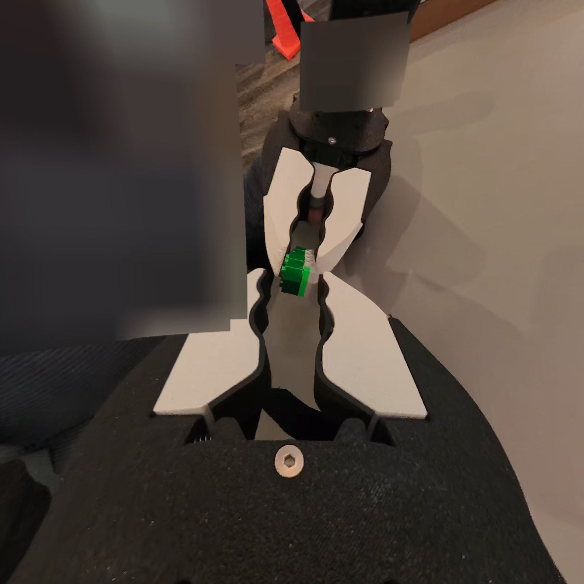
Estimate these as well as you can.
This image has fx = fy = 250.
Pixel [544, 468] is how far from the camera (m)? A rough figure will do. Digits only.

0.13

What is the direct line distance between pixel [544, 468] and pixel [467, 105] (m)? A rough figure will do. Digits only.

0.29

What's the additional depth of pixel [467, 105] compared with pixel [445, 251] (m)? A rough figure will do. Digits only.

0.03

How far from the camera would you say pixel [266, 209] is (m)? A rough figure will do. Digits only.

0.17

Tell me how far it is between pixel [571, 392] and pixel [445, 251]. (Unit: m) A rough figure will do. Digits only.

0.11

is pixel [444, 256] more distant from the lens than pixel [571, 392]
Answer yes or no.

yes

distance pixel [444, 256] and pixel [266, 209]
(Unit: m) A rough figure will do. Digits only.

0.14

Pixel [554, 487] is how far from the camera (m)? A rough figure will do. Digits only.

0.13

